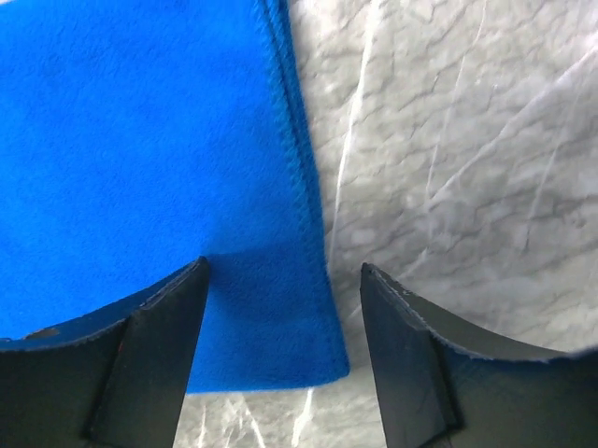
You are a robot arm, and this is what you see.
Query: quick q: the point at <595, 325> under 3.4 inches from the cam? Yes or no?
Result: no
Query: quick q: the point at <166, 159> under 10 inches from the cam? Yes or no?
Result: yes
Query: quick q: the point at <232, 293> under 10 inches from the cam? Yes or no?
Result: yes
